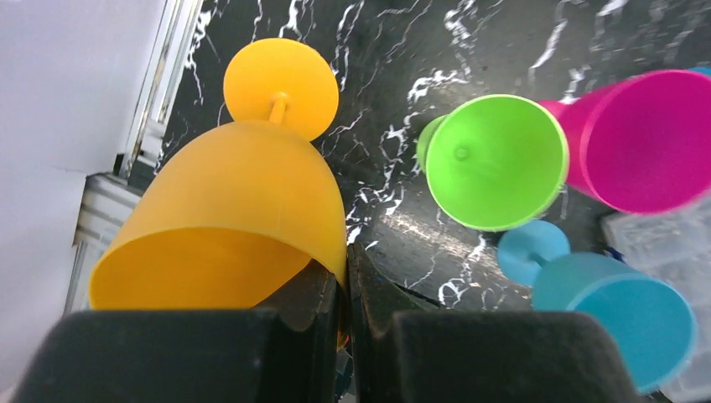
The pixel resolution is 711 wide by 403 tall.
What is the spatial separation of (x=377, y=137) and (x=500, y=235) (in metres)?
0.171

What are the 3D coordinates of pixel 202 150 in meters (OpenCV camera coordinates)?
(-0.049, -0.018, 0.122)

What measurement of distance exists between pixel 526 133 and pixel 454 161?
0.153 ft

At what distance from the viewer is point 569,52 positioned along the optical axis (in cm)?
34.8

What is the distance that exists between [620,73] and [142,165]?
53.2cm

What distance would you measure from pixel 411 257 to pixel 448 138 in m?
0.205

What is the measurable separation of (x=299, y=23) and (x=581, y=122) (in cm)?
28.5

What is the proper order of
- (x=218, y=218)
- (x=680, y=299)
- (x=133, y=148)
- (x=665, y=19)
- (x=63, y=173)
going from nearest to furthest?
1. (x=218, y=218)
2. (x=680, y=299)
3. (x=665, y=19)
4. (x=63, y=173)
5. (x=133, y=148)

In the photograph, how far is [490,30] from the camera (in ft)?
1.160

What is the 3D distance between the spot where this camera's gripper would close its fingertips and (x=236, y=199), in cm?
6.2

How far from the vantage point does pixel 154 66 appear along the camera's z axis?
17.85 inches

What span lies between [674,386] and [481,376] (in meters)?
0.488

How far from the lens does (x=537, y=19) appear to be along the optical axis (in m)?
0.346

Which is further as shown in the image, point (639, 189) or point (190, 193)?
point (639, 189)

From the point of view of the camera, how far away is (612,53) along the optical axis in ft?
1.128

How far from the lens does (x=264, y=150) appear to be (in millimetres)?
123

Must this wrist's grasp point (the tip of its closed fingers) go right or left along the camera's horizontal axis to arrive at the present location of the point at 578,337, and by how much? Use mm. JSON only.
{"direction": "right", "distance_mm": 23}

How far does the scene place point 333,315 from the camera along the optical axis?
0.088 metres

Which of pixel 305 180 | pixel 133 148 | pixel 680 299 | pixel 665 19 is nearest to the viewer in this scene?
pixel 305 180

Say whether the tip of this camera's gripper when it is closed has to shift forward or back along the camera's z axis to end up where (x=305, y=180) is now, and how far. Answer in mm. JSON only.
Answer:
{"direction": "back", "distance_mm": 31}

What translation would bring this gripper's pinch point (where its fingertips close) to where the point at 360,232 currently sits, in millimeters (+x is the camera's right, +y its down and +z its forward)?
(15, 13, 264)

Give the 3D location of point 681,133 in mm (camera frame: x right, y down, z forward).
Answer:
(213, -46, 229)

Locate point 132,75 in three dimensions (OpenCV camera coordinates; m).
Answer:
(-0.264, -0.157, 0.438)

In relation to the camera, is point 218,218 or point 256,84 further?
point 256,84

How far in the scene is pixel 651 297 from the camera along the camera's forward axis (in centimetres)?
23.8

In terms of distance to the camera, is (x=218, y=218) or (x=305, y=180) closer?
(x=218, y=218)

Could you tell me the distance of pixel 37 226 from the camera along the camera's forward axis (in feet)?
1.282
